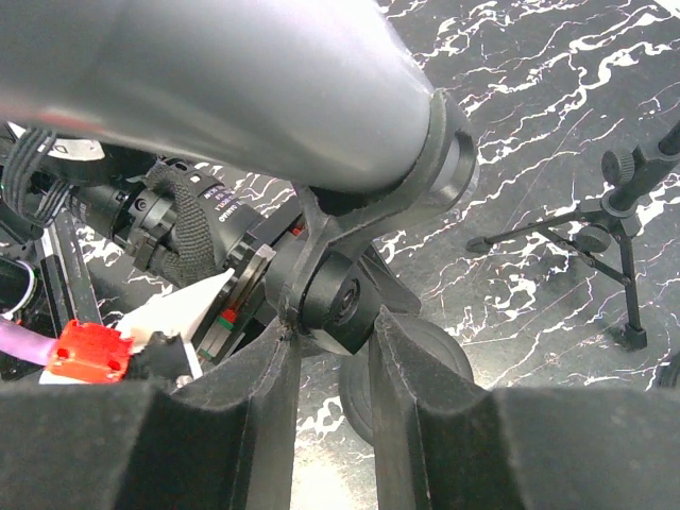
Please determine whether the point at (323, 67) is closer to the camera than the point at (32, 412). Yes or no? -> no
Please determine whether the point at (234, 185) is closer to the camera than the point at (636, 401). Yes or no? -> no
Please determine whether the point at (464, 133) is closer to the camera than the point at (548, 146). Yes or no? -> yes
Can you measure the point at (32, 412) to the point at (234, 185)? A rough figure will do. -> It's about 461 mm.
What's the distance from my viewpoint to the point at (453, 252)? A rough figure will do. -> Maybe 399 mm.
